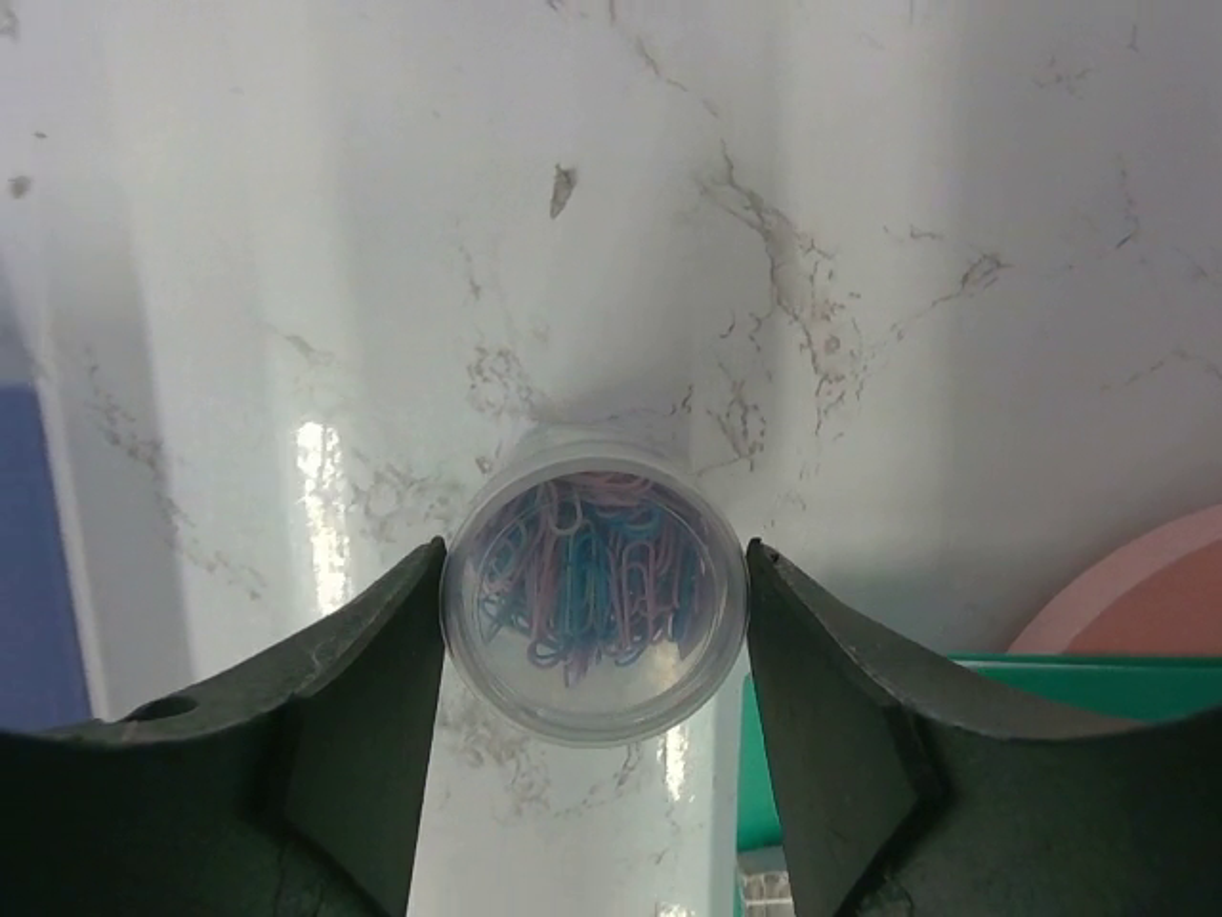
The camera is 20.2 centimetres above the work surface.
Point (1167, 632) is 3.0 centimetres above the work surface.
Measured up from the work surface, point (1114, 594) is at 2.8 centimetres.
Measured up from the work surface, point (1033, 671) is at 3.2 centimetres.
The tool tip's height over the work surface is 6.0 centimetres.
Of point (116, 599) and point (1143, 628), point (116, 599) is lower.
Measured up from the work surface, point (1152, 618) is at 3.0 centimetres.
